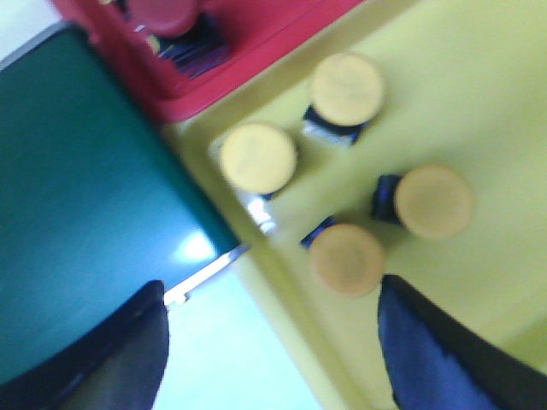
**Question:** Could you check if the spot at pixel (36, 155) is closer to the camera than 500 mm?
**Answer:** Yes

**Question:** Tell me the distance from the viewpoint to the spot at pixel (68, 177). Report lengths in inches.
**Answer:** Seen from the camera, the spot at pixel (68, 177) lies at a depth of 8.6 in.

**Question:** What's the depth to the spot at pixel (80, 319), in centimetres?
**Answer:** The range from the camera to the spot at pixel (80, 319) is 21.2 cm.

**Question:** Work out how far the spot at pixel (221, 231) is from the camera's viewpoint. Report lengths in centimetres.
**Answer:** The distance from the camera to the spot at pixel (221, 231) is 20.8 cm.

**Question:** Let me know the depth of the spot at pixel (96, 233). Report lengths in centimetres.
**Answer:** Seen from the camera, the spot at pixel (96, 233) lies at a depth of 21.5 cm.

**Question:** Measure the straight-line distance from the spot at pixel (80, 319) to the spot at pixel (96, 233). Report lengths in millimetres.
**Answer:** Between the spot at pixel (80, 319) and the spot at pixel (96, 233), the distance is 43 mm.

